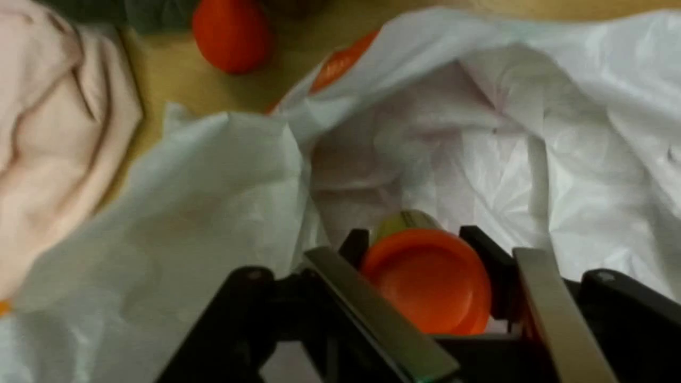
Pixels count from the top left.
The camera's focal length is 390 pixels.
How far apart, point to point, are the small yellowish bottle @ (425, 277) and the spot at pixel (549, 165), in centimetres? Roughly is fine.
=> In the real scene, the small yellowish bottle @ (425, 277) and the spot at pixel (549, 165) are separated by 14 centimetres, point to point.
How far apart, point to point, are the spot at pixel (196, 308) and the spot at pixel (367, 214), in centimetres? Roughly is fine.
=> In the real scene, the spot at pixel (196, 308) and the spot at pixel (367, 214) are separated by 12 centimetres, point to point.
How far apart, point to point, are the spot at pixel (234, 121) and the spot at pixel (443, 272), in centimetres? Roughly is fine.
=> In the real scene, the spot at pixel (234, 121) and the spot at pixel (443, 272) are separated by 12 centimetres, point to point.
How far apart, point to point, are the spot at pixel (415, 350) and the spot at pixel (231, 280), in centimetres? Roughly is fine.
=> In the real scene, the spot at pixel (415, 350) and the spot at pixel (231, 280) are separated by 6 centimetres, point to point.
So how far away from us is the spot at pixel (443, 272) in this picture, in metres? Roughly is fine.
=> The spot at pixel (443, 272) lies at roughly 0.13 metres from the camera.
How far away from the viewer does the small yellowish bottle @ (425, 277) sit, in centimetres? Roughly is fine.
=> The distance between the lens and the small yellowish bottle @ (425, 277) is 13 centimetres.
